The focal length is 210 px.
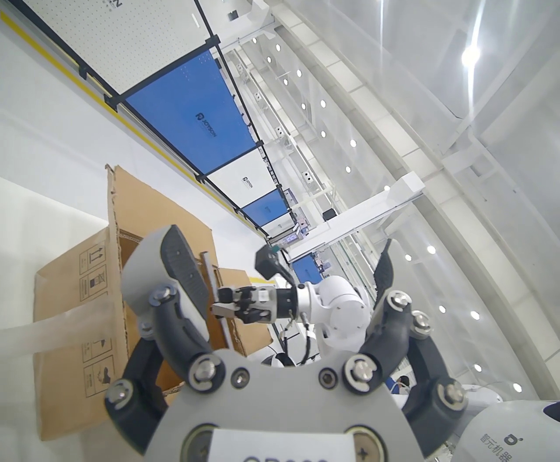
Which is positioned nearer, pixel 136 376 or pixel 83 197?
pixel 136 376

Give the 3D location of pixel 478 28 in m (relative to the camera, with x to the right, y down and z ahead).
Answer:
(3.316, -3.476, 2.998)

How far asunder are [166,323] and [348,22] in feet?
25.264

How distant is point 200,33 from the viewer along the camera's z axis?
166.4 centimetres

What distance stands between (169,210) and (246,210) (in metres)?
3.984

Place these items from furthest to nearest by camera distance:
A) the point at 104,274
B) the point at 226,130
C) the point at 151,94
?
the point at 226,130
the point at 151,94
the point at 104,274

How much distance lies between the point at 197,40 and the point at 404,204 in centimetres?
548.6

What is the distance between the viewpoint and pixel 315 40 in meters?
6.234

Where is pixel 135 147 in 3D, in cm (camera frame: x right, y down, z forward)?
(-137.6, -77.7, 186.3)

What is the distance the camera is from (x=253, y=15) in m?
6.203

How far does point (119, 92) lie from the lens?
5.794 ft

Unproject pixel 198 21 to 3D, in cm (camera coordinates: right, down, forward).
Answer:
(-70.4, -171.7, 158.6)

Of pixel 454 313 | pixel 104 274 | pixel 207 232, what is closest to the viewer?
pixel 104 274

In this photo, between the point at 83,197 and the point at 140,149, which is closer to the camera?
the point at 83,197

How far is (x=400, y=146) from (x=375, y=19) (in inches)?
118.85

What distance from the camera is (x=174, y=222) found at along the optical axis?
44.6 cm

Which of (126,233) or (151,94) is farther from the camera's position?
(151,94)

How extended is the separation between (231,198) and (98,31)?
265.3 centimetres

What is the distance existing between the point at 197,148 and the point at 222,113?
568mm

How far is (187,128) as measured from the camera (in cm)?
235.4

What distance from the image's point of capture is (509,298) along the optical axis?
4206 millimetres

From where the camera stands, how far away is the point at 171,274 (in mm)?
86

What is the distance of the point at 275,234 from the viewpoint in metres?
5.997
